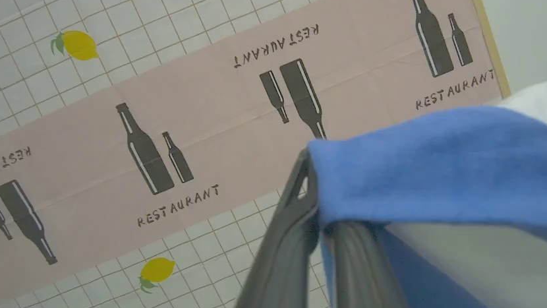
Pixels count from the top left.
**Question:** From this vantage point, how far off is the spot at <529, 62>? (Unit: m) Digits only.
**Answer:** 0.732

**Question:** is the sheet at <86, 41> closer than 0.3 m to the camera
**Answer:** No

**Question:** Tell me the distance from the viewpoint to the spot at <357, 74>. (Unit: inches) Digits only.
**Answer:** 23.6

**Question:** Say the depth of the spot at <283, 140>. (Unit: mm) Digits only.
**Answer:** 627

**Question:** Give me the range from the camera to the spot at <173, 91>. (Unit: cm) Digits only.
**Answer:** 62.0

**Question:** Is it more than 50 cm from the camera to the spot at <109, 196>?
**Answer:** Yes

